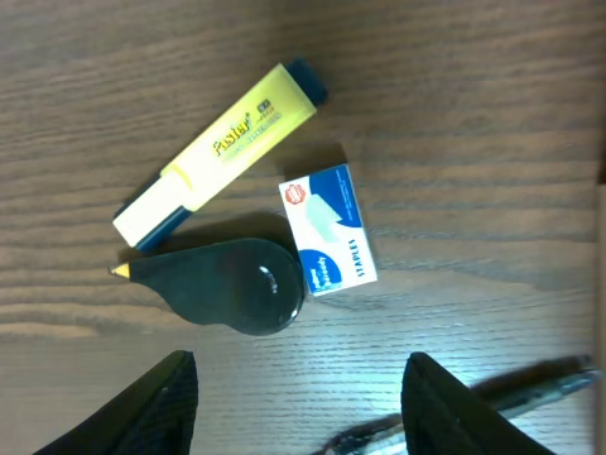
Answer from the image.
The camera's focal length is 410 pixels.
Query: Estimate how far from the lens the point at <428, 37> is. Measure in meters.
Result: 0.176 m
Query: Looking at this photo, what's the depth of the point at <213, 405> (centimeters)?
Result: 21.5 cm
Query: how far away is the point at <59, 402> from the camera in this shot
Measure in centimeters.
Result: 23.0 cm
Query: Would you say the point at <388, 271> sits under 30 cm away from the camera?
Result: yes
